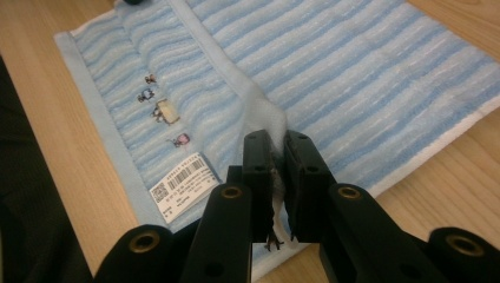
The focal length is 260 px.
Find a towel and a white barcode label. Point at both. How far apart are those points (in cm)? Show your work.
Towel: pixel (348, 72), depth ≈ 19.4 cm
White barcode label: pixel (188, 183), depth ≈ 16.9 cm
Difference across the image ≈ 14.1 cm
Depth difference = 19.4 - 16.9 = 2.5 cm
Total distance = √(difference across the image² + depth difference²) = √(14.1² + 2.5²) = 14.3 cm
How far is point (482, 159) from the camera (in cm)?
16.2
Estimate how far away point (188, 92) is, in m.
0.20
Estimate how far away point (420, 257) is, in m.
0.05
